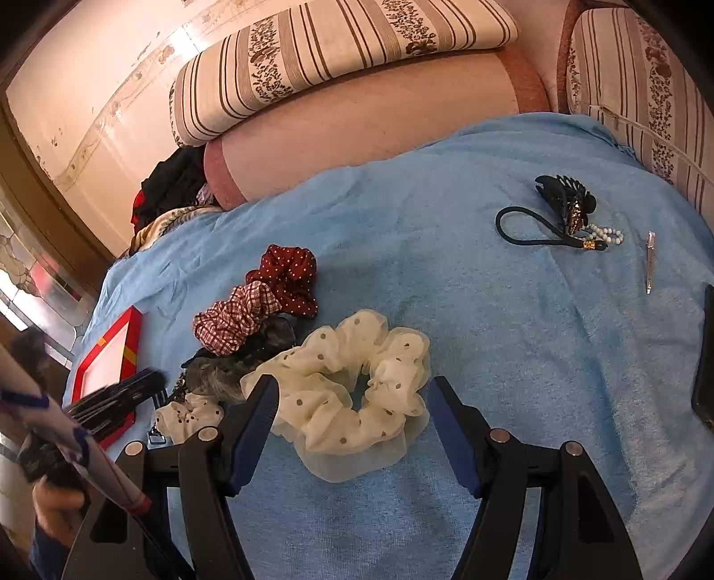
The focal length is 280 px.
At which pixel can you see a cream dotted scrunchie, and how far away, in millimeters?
[353, 397], 187 millimeters

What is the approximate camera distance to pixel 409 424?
16.6 centimetres

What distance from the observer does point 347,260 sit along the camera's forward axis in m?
0.293

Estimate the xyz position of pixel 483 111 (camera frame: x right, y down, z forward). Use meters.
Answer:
(0.250, -0.376, 0.378)

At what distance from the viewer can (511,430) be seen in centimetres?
14.3

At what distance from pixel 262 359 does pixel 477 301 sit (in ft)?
0.591

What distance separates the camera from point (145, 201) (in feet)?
2.160

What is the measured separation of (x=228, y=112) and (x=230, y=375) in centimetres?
49.0

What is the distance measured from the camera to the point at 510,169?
0.288m

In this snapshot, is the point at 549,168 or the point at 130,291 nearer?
the point at 549,168

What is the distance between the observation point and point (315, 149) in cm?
46.8

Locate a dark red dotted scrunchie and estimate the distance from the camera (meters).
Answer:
(288, 272), 0.248 meters

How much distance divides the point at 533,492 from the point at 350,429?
0.126 metres

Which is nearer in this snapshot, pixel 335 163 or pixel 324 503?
pixel 324 503

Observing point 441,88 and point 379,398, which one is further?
point 441,88

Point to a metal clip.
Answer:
(649, 261)

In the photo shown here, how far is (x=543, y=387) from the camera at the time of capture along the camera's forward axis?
0.149 metres

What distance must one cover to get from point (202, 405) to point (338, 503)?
0.155m

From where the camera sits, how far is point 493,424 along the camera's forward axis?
15.1 centimetres

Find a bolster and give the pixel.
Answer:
[338, 52]

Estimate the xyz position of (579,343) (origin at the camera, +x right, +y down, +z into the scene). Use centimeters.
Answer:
(16.8, 2.6, 14.9)
